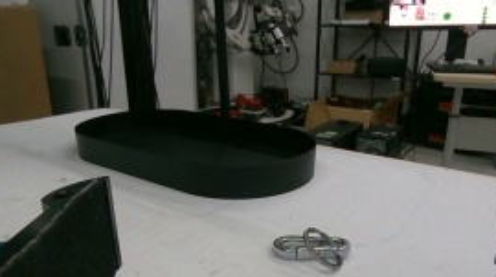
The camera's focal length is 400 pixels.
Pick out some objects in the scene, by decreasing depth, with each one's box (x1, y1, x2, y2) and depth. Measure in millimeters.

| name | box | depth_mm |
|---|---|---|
| cardboard box | [327, 61, 358, 75] | 3318 |
| cardboard box | [344, 9, 382, 24] | 3090 |
| cardboard box | [305, 92, 408, 130] | 2677 |

